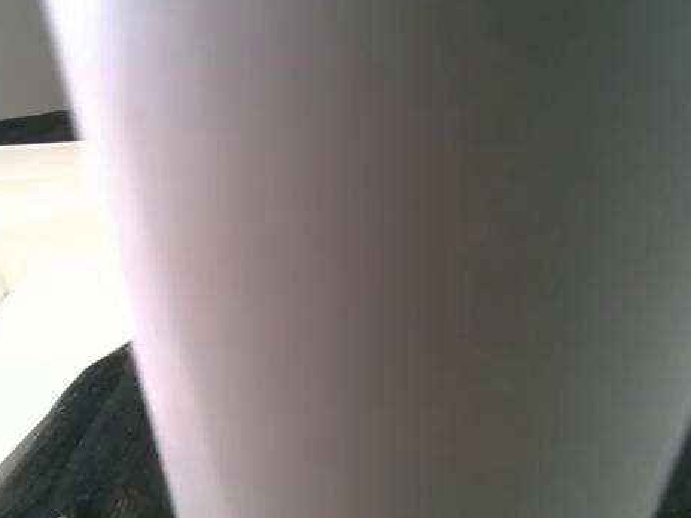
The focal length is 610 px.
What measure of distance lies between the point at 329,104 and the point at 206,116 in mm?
10

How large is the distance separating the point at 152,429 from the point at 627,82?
5.8 centimetres

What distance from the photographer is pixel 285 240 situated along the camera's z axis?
0.047 metres

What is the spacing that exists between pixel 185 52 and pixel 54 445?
43 millimetres

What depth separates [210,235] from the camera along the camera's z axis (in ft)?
0.166

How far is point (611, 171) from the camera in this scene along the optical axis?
44 mm

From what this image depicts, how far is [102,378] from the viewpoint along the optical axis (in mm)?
68

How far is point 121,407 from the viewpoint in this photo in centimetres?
6.5

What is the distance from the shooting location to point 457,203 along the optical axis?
4.3 cm

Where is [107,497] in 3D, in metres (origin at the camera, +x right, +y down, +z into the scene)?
(-0.024, 0.025, 0.060)

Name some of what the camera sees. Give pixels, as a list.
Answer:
- leg (428, 279)

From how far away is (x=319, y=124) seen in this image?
0.141 feet

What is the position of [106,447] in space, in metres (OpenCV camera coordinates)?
(-0.025, 0.020, 0.062)

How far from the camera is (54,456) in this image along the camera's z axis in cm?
6.0
